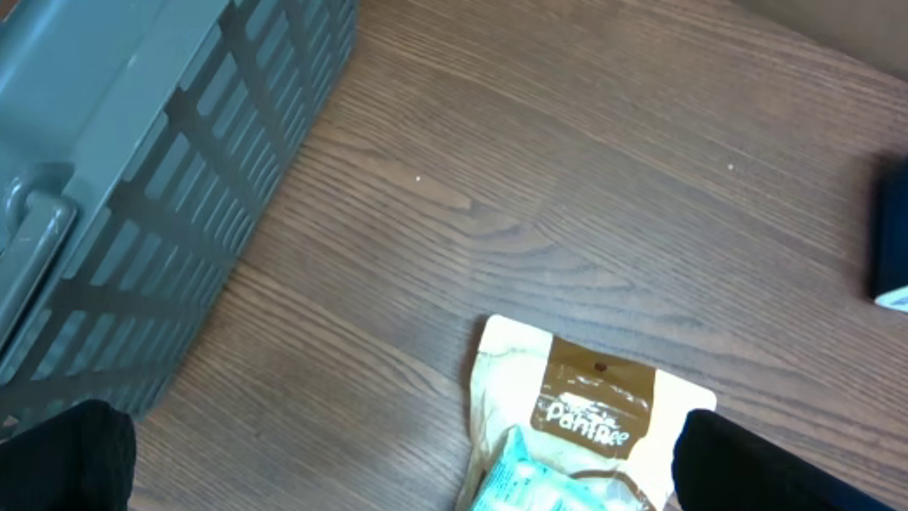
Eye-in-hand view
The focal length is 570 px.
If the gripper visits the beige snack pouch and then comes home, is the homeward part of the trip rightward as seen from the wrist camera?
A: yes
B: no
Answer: B
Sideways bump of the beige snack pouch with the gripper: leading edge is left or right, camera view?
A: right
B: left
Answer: A
